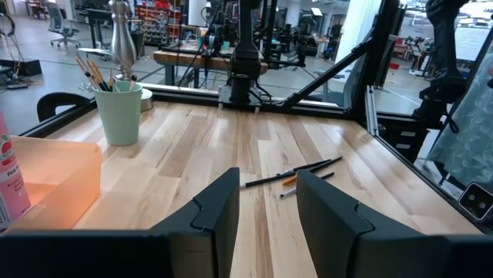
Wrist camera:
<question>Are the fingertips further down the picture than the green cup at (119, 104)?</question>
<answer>Yes.</answer>
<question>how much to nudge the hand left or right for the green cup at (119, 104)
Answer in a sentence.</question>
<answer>To line the gripper up with the green cup at (119, 104), it needs to move 23.8 cm left.</answer>
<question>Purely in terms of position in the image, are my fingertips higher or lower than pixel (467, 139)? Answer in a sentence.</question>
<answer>In the image, the fingertips appear lower than pixel (467, 139).</answer>
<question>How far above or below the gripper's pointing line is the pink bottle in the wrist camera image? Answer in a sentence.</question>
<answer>According to the wrist camera, the pink bottle sits relative to the claw's center line at 8.8 cm down.</answer>
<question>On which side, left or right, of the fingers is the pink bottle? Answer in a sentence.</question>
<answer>With the gripper as reference, the pink bottle sits to the left.</answer>
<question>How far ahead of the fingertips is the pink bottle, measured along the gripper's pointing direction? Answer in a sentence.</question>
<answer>The forward distance from the fingertips along the approach axis to the pink bottle is 12.7 cm.</answer>
